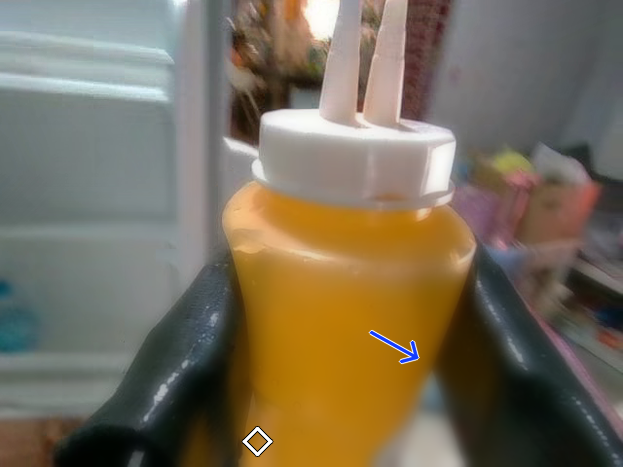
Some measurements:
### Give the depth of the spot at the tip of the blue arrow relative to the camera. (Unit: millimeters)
70mm.

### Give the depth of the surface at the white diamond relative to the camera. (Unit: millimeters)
82mm.

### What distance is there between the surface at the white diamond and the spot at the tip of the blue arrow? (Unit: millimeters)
39mm.

